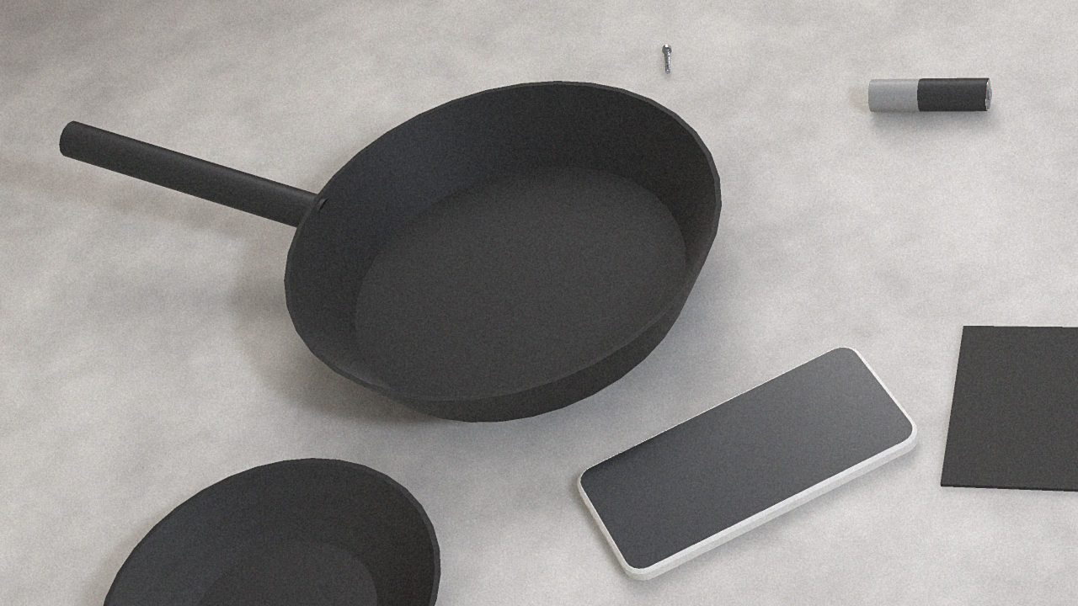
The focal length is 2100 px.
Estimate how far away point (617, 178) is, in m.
1.183
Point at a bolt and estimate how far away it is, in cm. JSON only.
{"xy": [667, 52], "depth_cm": 125.0}
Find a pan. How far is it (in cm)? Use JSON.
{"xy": [481, 243], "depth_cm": 117.3}
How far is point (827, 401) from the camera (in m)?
1.025
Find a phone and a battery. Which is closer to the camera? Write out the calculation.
Phone: pixel (745, 462), depth ≈ 101.1 cm
Battery: pixel (930, 94), depth ≈ 115.1 cm
Compare the depths: 101.1 < 115.1
Closer: phone
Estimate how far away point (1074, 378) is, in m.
1.006
